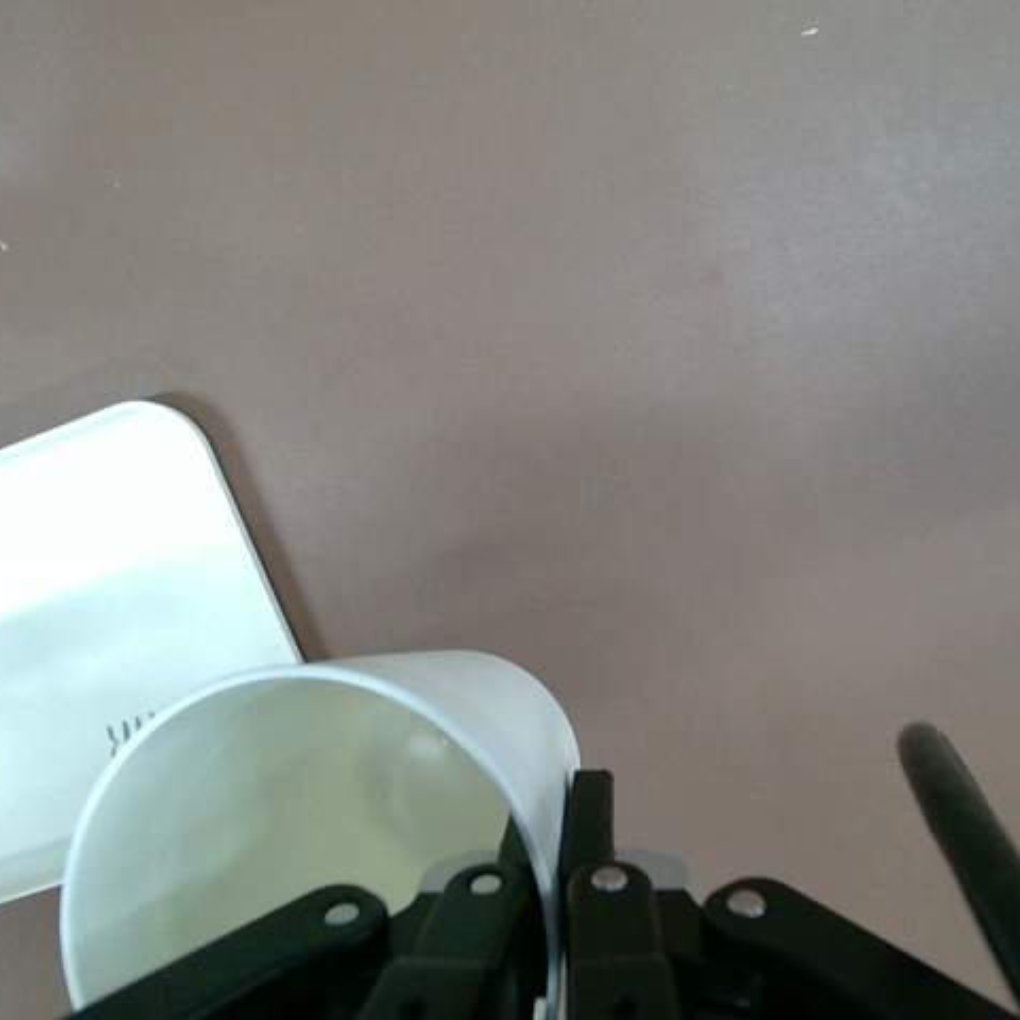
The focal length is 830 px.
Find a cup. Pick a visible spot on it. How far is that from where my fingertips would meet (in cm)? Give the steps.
Where the fingertips would meet: pixel (564, 812), depth ≈ 16.4 cm
Cup: pixel (285, 780), depth ≈ 18.6 cm
Forward = object depth − fingertip depth = 18.6 − 16.4 = 2.2 cm
Right of the fingertips ≈ -6.5 cm
Down from the fingertips ≈ 0.1 cm
Total distance = √(forward² + right² + down²) = √(2.2² + (-6.5)² + 0.1²) = 6.9 cm
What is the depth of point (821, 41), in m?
0.35
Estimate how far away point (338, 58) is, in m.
0.36
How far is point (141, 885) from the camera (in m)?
0.15
